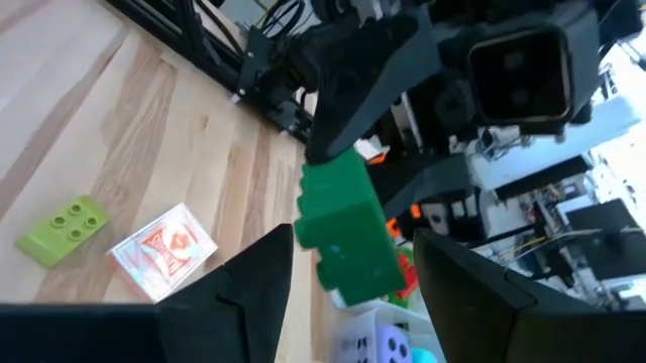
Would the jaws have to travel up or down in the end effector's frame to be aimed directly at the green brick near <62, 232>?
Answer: Down.
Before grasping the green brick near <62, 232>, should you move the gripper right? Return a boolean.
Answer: false
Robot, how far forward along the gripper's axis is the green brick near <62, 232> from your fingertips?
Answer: Roughly 14.2 centimetres.
